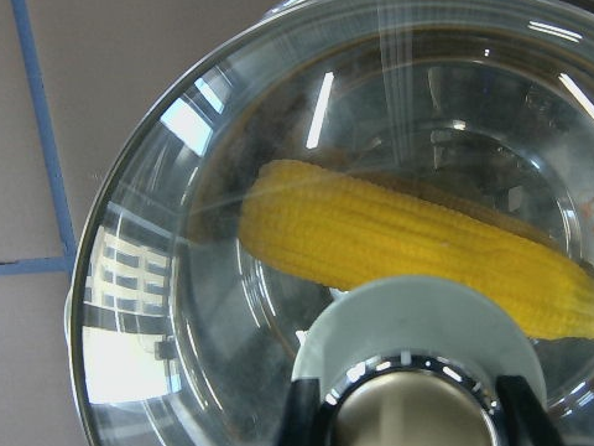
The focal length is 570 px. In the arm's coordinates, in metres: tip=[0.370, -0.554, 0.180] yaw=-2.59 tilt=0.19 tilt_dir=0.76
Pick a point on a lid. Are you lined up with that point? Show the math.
Lid: at (406, 78)
Spot straight below the gripper: (407, 408)
Gap right in the picture ≈ -0.009 m
Gap up in the picture ≈ 0.097 m
Picture right, in the arm's axes = (cos(yaw), sin(yaw)) = (cos(-2.59), sin(-2.59)) = (-0.852, -0.524)
Picture up, in the arm's axes = (-sin(yaw), cos(yaw)) = (0.524, -0.852)
Move = gap right * picture right + gap up * picture up = -0.009 * (-0.852, -0.524) + 0.097 * (0.524, -0.852) = (0.058, -0.078) m
Target = tip + move = (0.370, -0.554) + (0.058, -0.078) = (0.428, -0.632) m
Length of the move = sqrt(0.058^2 + (-0.078)^2) = 0.097 m
Lined up (within 0.02 m)? 0.097 >= 0.02, so no
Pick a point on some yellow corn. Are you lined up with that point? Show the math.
Yellow corn: at (329, 228)
Spot straight below the gripper: (407, 408)
Gap right in the picture ≈ -0.041 m
Gap up in the picture ≈ 0.036 m
Picture right, in the arm's axes = (cos(yaw), sin(yaw)) = (cos(-2.59), sin(-2.59)) = (-0.852, -0.524)
Picture up, in the arm's axes = (-sin(yaw), cos(yaw)) = (0.524, -0.852)
Move = gap right * picture right + gap up * picture up = -0.041 * (-0.852, -0.524) + 0.036 * (0.524, -0.852) = (0.054, -0.009) m
Target = tip + move = (0.370, -0.554) + (0.054, -0.009) = (0.424, -0.563) m
Length of the move = sqrt(0.054^2 + (-0.009)^2) = 0.055 m
Lined up (within 0.02 m)? 0.055 >= 0.02, so no
